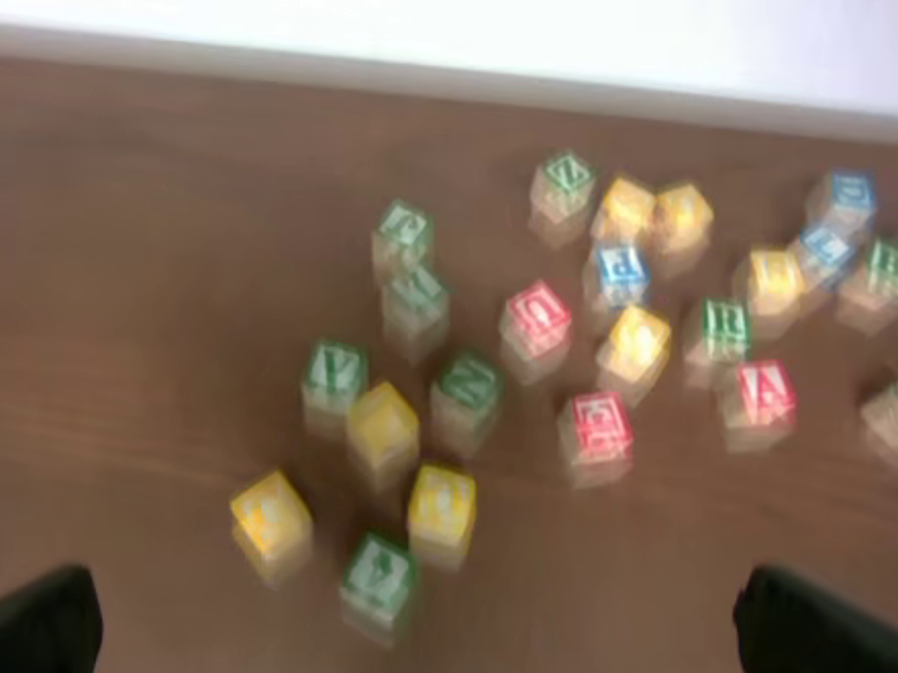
Prompt: Is the wooden block at (405, 227) aligned with the gripper's pointing axis to within 2 centimeters? Return JSON.
Response: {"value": false}

Prompt: Does a forward translation of 43 centimeters leave the gripper's fingertips short of the point level with the wooden block at (405, 227)? Return JSON.
Response: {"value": false}

